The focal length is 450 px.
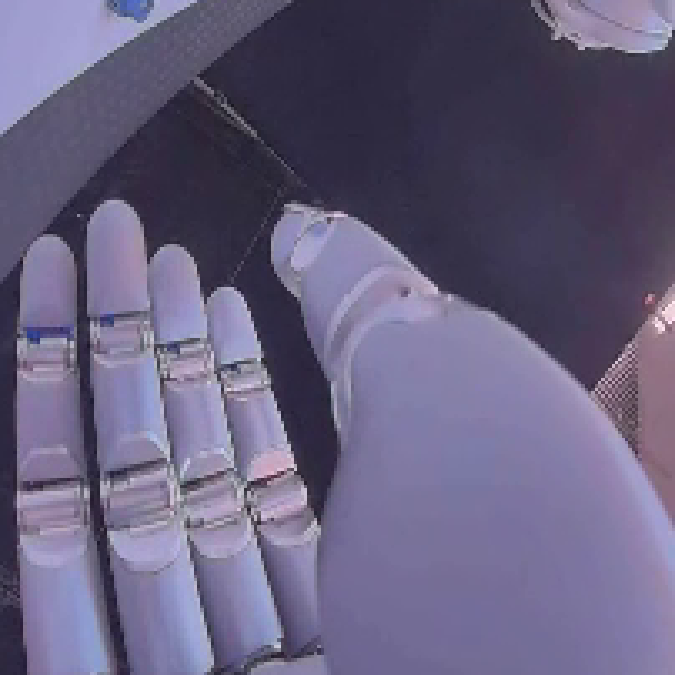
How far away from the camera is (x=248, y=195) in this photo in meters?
1.027

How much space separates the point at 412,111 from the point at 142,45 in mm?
791

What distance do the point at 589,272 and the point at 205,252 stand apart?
94.0cm

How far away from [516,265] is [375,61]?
524 mm

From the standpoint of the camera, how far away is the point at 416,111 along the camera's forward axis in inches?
37.98

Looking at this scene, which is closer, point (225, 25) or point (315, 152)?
point (225, 25)

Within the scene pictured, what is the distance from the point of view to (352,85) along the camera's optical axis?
37.80 inches

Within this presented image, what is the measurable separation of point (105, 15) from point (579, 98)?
3.263 ft

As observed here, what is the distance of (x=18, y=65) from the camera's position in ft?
0.559

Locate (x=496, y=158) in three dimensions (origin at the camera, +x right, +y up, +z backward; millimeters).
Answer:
(363, 338, -979)

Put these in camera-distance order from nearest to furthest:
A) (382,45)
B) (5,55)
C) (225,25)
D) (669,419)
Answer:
(5,55)
(225,25)
(382,45)
(669,419)

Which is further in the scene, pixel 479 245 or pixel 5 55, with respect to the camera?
pixel 479 245

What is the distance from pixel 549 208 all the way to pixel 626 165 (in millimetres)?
215

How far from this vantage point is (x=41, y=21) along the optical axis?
16.9 cm

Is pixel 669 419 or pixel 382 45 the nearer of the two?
pixel 382 45

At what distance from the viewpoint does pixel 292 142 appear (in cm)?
103.5

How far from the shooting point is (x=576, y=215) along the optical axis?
1001 millimetres

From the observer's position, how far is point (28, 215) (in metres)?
0.251

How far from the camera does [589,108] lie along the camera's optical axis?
0.889 m

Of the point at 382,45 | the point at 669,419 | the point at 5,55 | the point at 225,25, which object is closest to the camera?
the point at 5,55

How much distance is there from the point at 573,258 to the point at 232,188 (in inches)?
33.37

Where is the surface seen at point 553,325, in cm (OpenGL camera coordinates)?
(58.4, 3.2, -113.7)

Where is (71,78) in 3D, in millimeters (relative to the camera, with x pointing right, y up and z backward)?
(-153, 120, -221)
